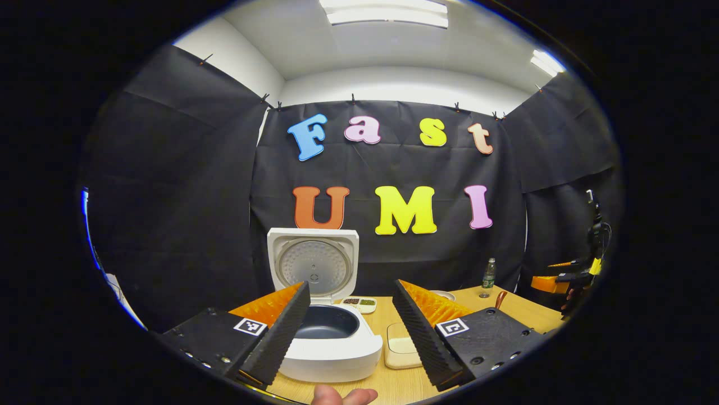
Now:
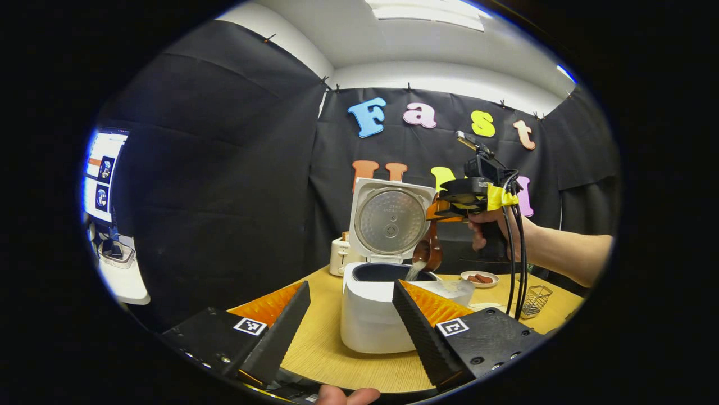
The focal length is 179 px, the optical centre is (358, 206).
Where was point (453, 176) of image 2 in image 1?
[399, 195]
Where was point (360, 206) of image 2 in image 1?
[277, 257]
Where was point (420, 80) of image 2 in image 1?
[367, 89]
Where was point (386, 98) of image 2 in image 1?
[328, 113]
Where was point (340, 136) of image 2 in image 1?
[280, 161]
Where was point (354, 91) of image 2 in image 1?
[295, 109]
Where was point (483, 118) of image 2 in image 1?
[434, 126]
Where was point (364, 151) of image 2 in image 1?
[305, 176]
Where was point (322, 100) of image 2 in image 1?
[262, 122]
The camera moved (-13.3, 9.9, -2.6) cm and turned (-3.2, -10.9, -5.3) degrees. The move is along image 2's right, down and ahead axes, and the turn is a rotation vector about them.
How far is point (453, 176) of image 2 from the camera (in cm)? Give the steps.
In image 1: (399, 195)
Lens distortion: too large to triangulate
Depth ≈ 89.5 cm
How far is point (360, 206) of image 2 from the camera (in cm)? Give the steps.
In image 1: (277, 257)
Lens distortion: too large to triangulate
Depth ≈ 44.6 cm
